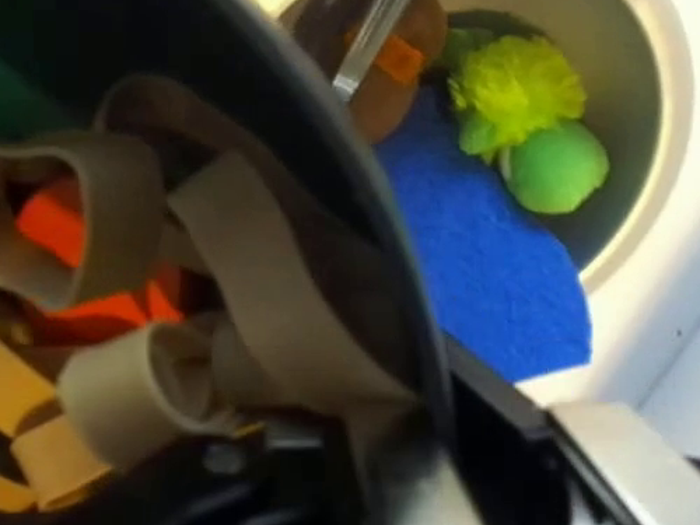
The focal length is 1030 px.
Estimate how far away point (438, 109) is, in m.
0.358
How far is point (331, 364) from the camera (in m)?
0.135
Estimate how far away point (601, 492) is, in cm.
10.2
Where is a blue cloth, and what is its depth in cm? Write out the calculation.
Position in the image: (501, 277)
Edges: (387, 140), (566, 368)
Size in the image = √((566 - 387)² + (368 - 140)²) = 290 px
Physical size ≈ 9.7 cm
Distance = focal length · physical size / size in the image = 1030 · 9.7 / 290 = 34.5 cm
